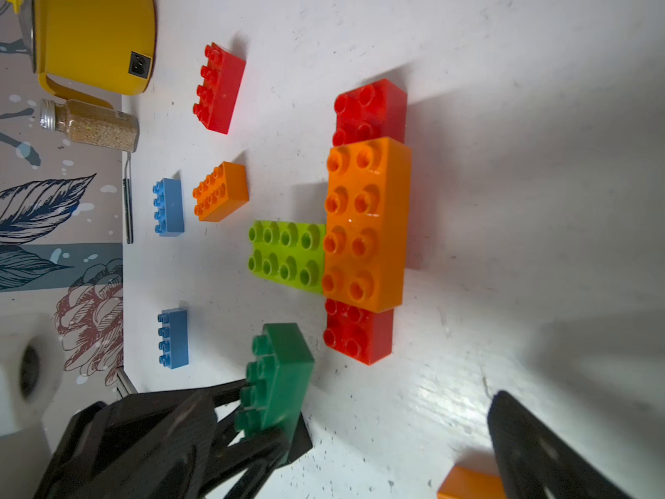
What's the distance to pixel (x=83, y=46) from the camera position? -> Its depth is about 388 mm.
Which of pixel (x=264, y=366) and pixel (x=644, y=377) is the camera farther from? -> Probably pixel (x=264, y=366).
Distance of pixel (x=644, y=377) relative to pixel (x=550, y=296)? -> I'd say 33 mm.
Of pixel (x=550, y=296) and pixel (x=30, y=222), which lies nearer to the camera? -> Pixel (x=550, y=296) is closest.
